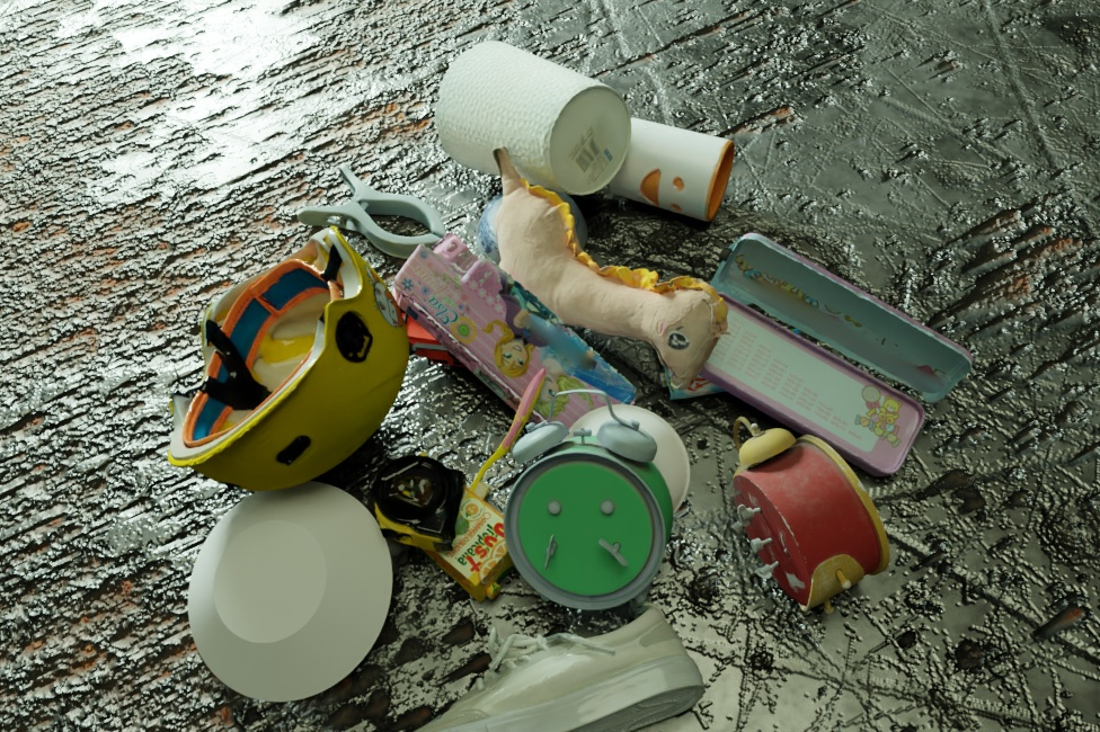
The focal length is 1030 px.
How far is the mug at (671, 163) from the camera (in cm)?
103.5
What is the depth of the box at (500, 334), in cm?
88.9
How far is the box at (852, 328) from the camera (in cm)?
87.5
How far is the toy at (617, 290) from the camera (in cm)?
90.5
